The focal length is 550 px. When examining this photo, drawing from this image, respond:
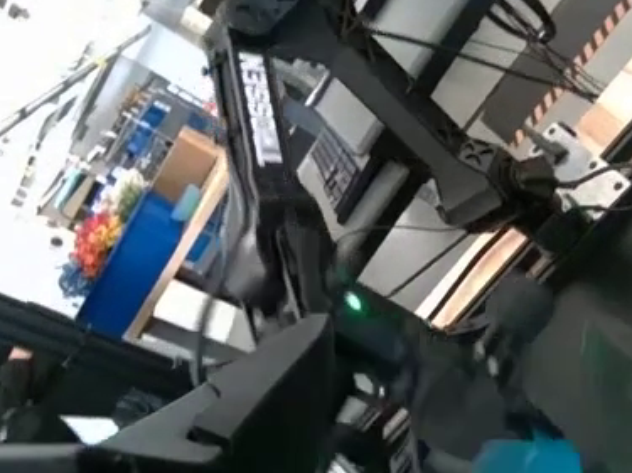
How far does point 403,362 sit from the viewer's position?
0.359 meters

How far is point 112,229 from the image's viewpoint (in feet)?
7.521

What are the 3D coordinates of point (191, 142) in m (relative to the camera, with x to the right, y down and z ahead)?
(-0.496, -0.383, 2.320)

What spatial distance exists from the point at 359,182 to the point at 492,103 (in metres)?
1.921

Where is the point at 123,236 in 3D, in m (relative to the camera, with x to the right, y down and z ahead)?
(-0.718, 0.001, 2.192)

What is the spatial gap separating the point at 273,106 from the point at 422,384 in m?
0.233

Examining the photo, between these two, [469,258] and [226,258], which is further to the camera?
[469,258]

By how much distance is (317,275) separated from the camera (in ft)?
1.196

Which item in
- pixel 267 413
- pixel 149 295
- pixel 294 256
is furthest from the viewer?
pixel 149 295

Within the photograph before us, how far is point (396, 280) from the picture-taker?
3.028 ft

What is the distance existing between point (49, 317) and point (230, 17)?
335 millimetres

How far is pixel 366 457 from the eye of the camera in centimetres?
66.5

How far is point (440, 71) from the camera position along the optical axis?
844mm

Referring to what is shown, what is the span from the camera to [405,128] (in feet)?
1.672

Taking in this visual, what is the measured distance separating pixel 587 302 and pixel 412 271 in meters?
0.372

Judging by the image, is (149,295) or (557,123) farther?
(149,295)

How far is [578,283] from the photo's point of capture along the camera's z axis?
563mm

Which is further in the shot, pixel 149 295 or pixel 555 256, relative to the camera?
pixel 149 295

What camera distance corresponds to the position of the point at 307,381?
8.9 centimetres

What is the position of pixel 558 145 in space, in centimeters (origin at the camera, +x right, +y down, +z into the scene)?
(28.9, -10.9, 61.8)

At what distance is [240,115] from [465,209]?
0.804ft

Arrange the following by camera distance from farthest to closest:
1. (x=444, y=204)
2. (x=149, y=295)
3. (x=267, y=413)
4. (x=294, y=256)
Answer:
(x=149, y=295) > (x=444, y=204) > (x=294, y=256) > (x=267, y=413)

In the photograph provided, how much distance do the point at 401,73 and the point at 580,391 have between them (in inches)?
13.80
